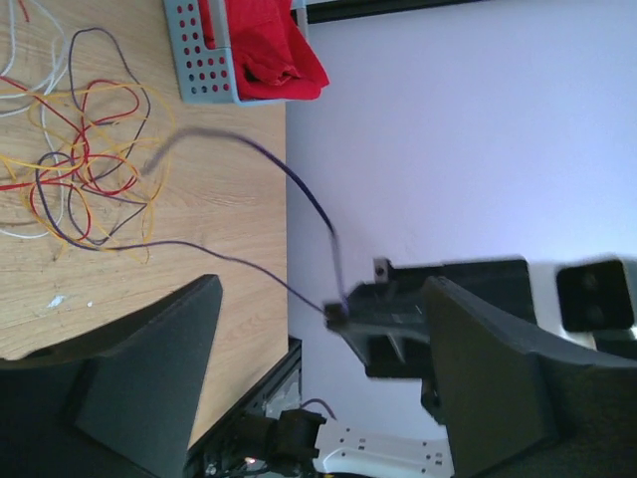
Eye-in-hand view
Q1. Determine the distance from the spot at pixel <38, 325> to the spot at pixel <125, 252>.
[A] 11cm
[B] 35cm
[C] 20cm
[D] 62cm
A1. A

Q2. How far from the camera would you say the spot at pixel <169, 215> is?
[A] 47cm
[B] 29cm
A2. A

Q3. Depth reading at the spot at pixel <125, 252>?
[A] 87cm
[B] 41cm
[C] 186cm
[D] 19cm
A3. B

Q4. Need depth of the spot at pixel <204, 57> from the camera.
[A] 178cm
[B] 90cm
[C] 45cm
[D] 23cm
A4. C

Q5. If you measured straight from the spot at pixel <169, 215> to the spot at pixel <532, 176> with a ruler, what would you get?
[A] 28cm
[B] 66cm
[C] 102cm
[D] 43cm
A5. B

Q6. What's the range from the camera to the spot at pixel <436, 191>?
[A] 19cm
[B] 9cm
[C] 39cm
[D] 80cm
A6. D

